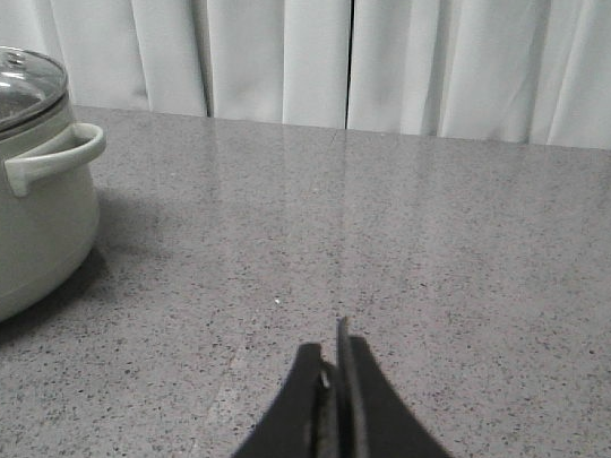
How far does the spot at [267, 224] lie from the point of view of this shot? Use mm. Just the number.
530
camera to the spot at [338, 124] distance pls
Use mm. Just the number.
772
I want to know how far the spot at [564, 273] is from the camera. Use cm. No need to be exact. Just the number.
46
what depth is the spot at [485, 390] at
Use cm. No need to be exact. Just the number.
35
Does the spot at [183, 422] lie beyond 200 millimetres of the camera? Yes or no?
yes
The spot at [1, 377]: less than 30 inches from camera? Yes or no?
yes
